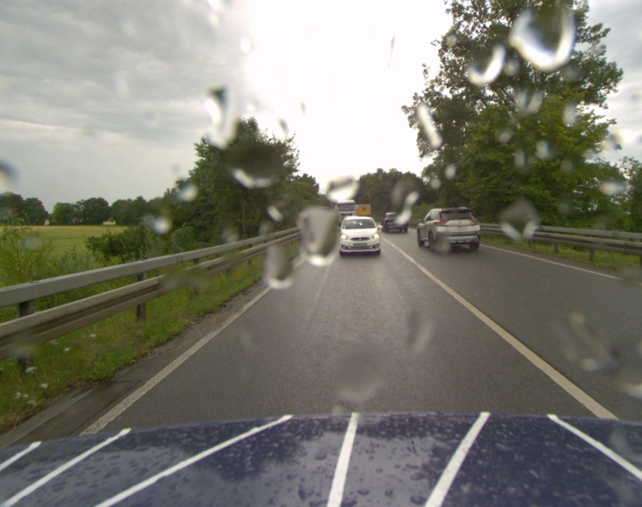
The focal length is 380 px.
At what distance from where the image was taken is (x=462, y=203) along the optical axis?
36.1 m

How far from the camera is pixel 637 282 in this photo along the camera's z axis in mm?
7943

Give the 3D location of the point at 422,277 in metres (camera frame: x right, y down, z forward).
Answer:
(2.62, 0.62, 9.76)

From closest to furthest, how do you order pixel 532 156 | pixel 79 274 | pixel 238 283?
pixel 79 274 < pixel 238 283 < pixel 532 156

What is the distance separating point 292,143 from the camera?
27.5 m

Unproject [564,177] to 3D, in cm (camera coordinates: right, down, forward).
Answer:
(1321, -411, 1937)

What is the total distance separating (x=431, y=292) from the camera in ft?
26.6

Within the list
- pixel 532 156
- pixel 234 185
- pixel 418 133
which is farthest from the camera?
pixel 418 133

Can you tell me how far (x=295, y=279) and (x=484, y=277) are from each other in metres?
4.91

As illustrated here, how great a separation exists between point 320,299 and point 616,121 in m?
19.7

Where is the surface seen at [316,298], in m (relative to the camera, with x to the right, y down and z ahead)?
(-0.08, 0.91, 8.19)

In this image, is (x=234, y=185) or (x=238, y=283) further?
(x=234, y=185)

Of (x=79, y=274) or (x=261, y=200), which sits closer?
(x=79, y=274)

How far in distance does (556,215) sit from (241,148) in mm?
21122

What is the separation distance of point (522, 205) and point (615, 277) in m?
19.2

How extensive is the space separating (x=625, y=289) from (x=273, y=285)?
7833 millimetres

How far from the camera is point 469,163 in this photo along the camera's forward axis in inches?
940

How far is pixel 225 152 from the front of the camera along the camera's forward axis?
2413cm

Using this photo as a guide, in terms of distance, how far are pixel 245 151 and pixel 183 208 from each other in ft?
38.3

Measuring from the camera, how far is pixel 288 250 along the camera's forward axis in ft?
57.3

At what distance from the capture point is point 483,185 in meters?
22.9

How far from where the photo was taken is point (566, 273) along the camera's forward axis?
30.3 ft

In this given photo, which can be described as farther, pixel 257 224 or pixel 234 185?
pixel 257 224
